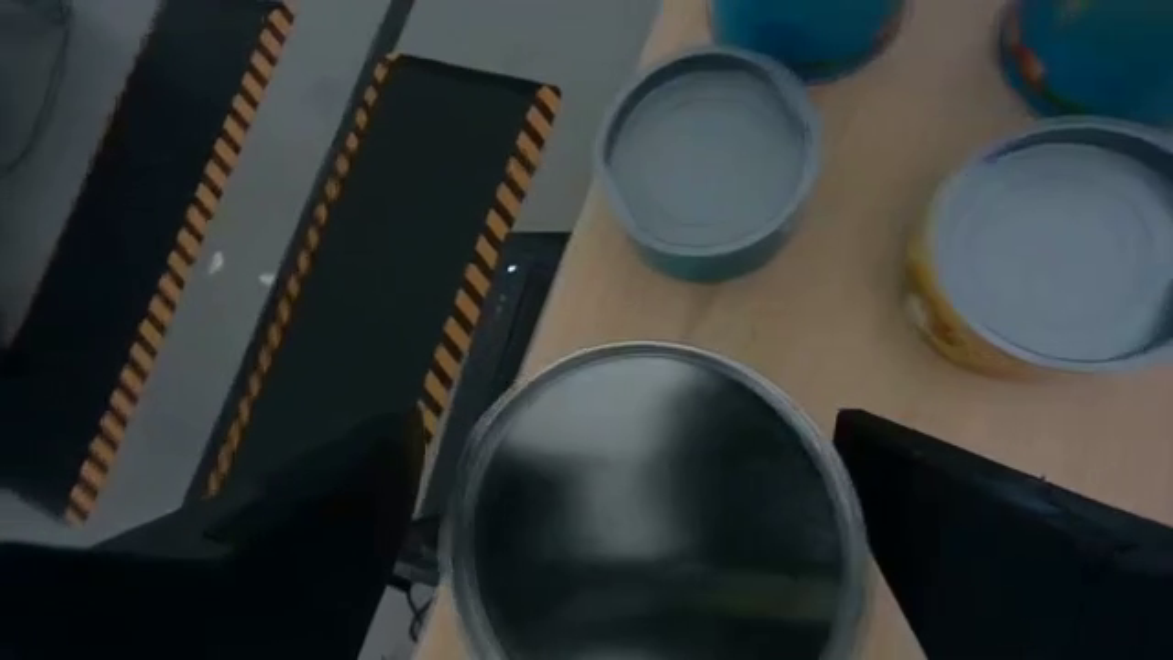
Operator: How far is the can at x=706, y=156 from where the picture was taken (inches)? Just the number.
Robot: 6.9
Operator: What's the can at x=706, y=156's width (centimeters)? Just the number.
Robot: 6.4
